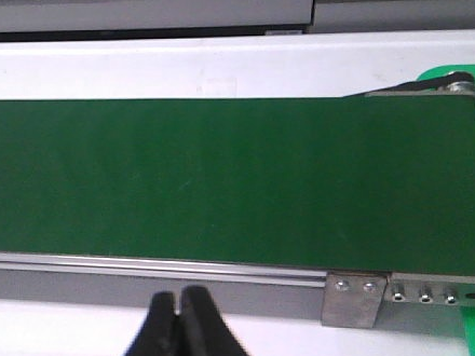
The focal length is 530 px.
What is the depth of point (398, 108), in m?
0.370
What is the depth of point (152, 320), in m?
0.097
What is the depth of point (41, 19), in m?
0.568
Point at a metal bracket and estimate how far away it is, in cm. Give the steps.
Pixel: (353, 296)
Endpoints: (324, 299), (381, 301)
Span in the image = √((381 − 324)² + (301 − 299)²) = 57 px
Physical span ≈ 3.2 cm
Distance from the camera = focal length × physical span ÷ span in the image = 530 × 3.2 ÷ 57 = 29.8 cm
